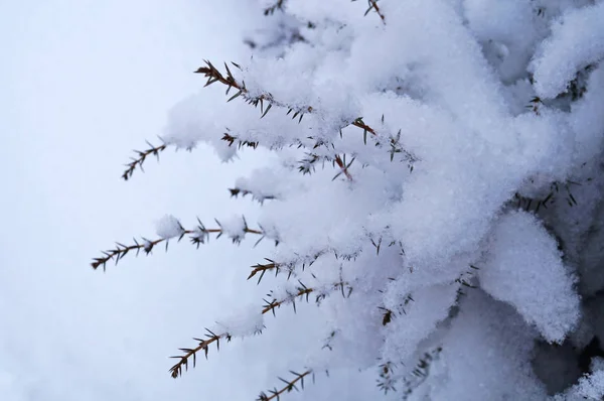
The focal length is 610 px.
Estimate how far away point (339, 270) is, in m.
0.404
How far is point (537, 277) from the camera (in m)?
0.382
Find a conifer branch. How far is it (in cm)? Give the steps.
Pixel: (151, 244)
Endpoints: (93, 260), (262, 230)
Span in the image = sqrt((262 - 93)^2 + (260 - 230)^2) = 172 px
Real span: about 11.8 cm
Distance = focal length * real span / span in the image = 610 * 11.8 / 172 = 41.8 cm
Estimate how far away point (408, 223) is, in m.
0.366
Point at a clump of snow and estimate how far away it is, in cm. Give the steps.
Pixel: (531, 275)
Endpoints: (498, 220), (565, 336)
Span in the image = sqrt((565 - 498)^2 + (336 - 220)^2) = 134 px
Real span: about 8.4 cm
Distance = focal length * real span / span in the image = 610 * 8.4 / 134 = 38.2 cm
